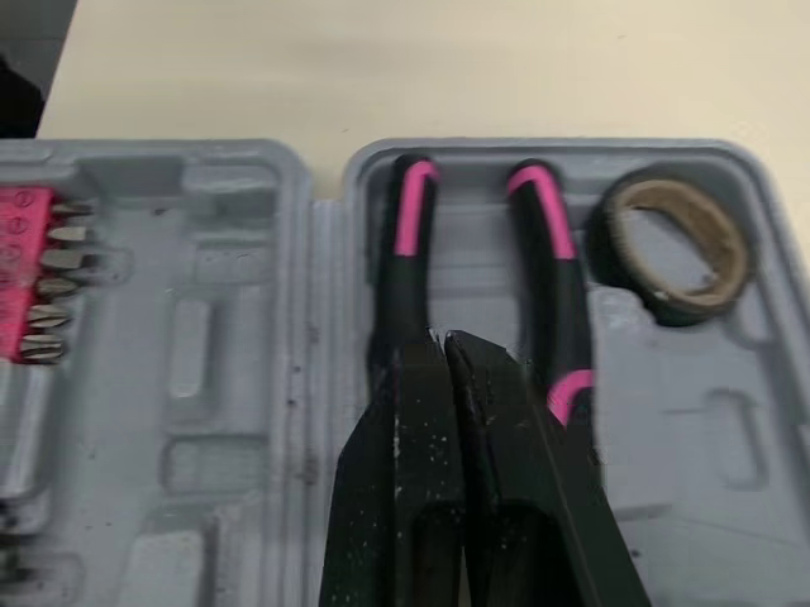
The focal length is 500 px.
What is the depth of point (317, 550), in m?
0.099
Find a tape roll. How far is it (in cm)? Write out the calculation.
Pixel: (616, 264)
Edge pixels: (602, 201), (738, 298)
Span in pixels = sqrt((738 - 602)^2 + (298 - 201)^2) = 167 px
True span: about 4.3 cm
Depth = focal length * true span / span in pixels = 500 * 4.3 / 167 = 12.9 cm
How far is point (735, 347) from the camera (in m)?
0.129
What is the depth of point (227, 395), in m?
0.120
